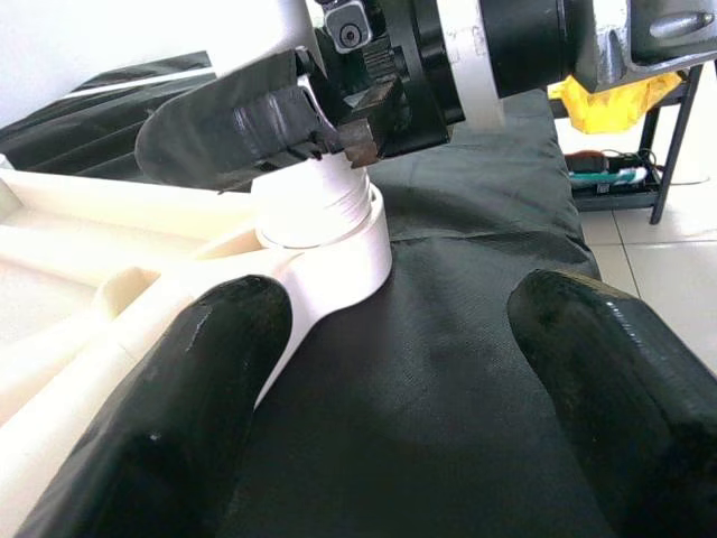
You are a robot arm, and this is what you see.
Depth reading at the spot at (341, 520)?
The camera is 14.0 centimeters from the spot at (341, 520).

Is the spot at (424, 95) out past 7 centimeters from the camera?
yes

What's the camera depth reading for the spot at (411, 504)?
It's about 13.9 centimeters away.

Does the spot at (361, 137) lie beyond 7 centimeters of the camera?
yes

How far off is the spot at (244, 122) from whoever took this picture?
Its depth is about 10.6 centimeters.

